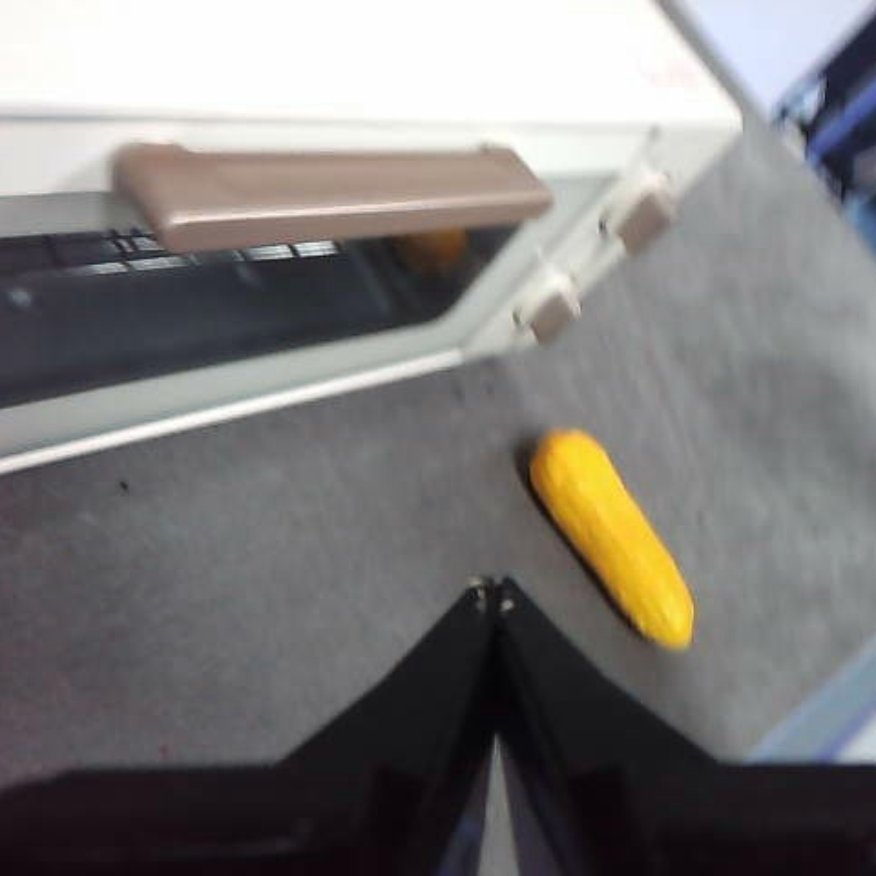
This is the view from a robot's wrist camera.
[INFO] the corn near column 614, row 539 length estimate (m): 0.140
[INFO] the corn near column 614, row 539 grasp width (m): 0.042
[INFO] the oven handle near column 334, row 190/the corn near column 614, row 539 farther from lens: corn
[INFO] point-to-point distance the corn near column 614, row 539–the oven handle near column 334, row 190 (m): 0.277
